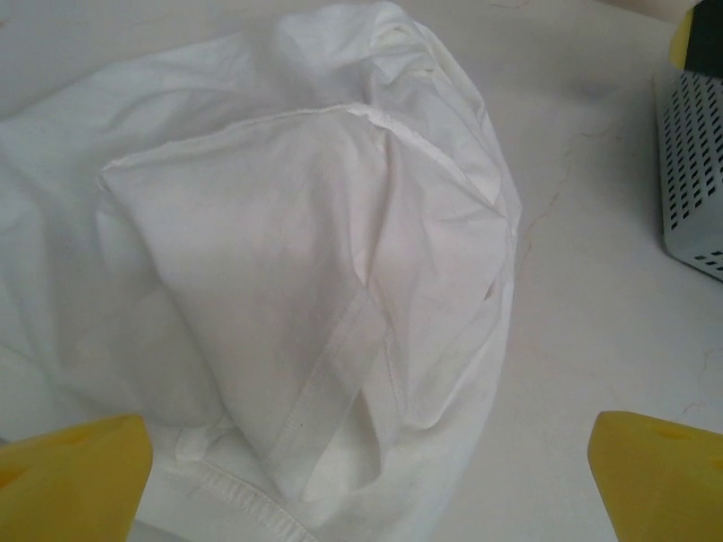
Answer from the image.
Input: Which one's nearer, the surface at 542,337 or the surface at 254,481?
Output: the surface at 254,481
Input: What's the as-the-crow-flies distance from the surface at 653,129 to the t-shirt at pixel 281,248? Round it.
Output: 17 inches
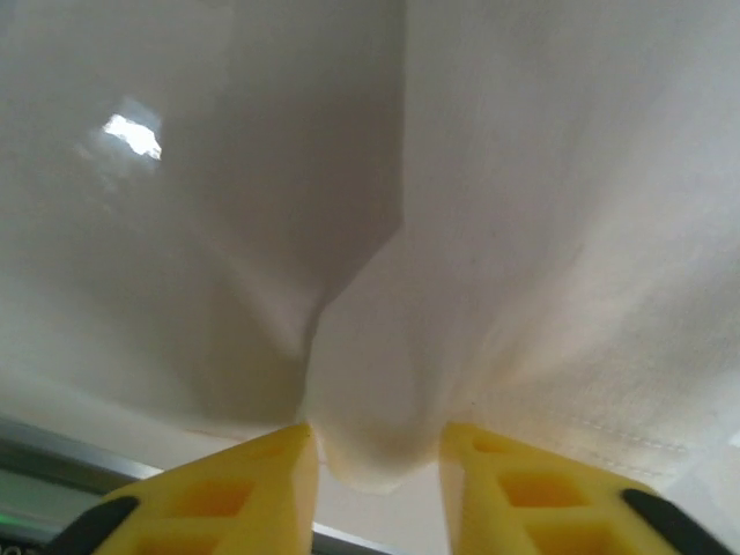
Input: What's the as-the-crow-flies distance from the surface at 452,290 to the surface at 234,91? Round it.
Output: 2 inches
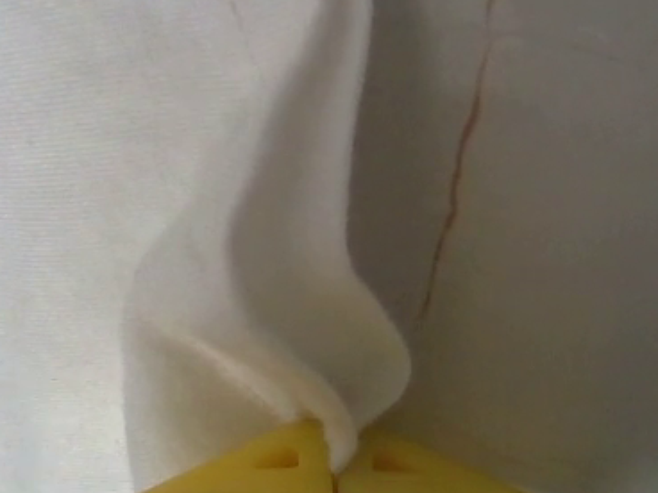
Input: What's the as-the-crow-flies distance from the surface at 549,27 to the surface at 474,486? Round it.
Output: 2 inches
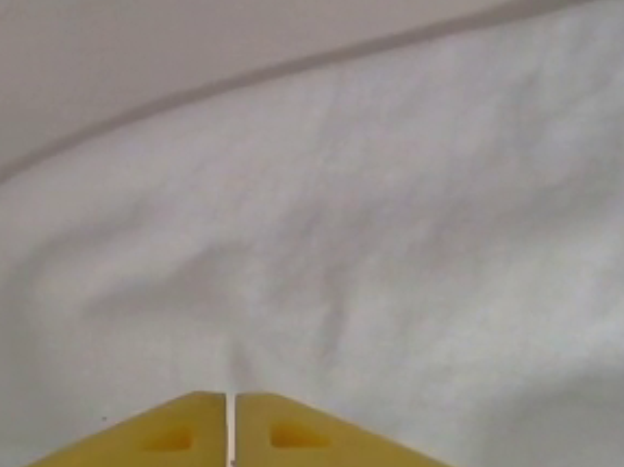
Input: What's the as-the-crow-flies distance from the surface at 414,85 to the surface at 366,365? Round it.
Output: 3 inches
